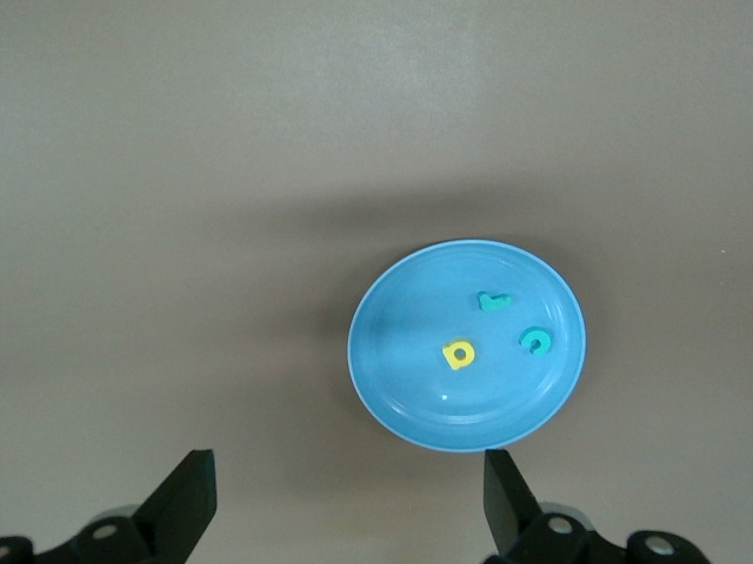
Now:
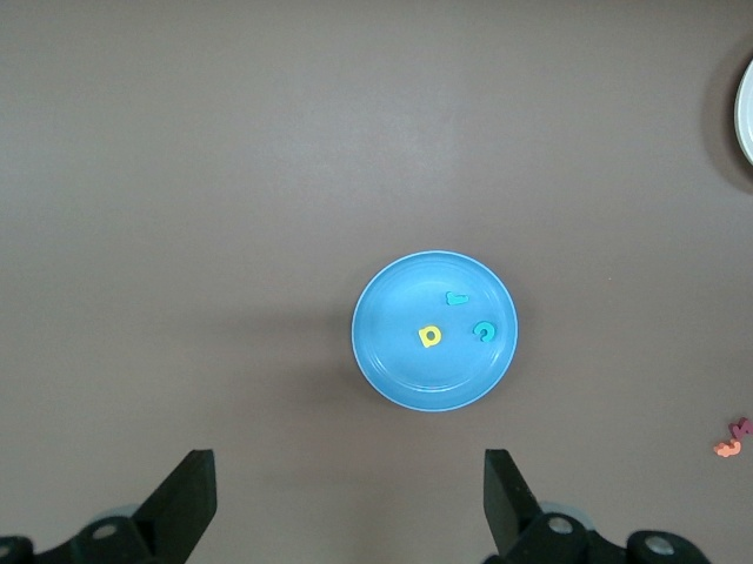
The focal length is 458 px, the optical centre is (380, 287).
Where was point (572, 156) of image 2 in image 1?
[673, 65]
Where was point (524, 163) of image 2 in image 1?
[592, 86]
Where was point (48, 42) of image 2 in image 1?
out of view
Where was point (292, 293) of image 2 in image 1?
[260, 310]
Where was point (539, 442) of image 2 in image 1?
[613, 473]
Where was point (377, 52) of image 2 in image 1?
out of view
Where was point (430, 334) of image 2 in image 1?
[458, 352]
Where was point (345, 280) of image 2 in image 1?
[331, 287]
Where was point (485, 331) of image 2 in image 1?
[537, 342]
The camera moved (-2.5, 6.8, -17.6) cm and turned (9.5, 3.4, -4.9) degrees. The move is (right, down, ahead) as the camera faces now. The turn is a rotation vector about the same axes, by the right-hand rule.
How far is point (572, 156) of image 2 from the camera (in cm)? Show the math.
Match in image 1: (673, 65)
Lens distortion: small
Corrected for the turn = (673, 65) rotated by (-9.5, -3.4, 4.9) degrees = (634, 180)
Disparity in x = 634 - 572 = 62 px
Pixels from centre = 634 - 380 = 254 px
Depth = (focal length × move right - pixels from centre × move ahead) / disparity = (458 × (-2.5) - 254 × (-17.6)) / 62 = (-1145 - (-4470.4)) / 62 = 3325.4 / 62 = 53.6 cm
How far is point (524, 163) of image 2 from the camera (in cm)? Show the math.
Match in image 1: (592, 86)
Lens distortion: small
Corrected for the turn = (592, 86) rotated by (-9.5, -3.4, 4.9) degrees = (562, 191)
Disparity in x = 562 - 524 = 38 px
Pixels from centre = 562 - 380 = 182 px
Depth = (focal length × move right - pixels from centre × move ahead) / disparity = (458 × (-2.5) - 182 × (-17.6)) / 38 = (-1145 - (-3203.2)) / 38 = 2058.2 / 38 = 54.2 cm
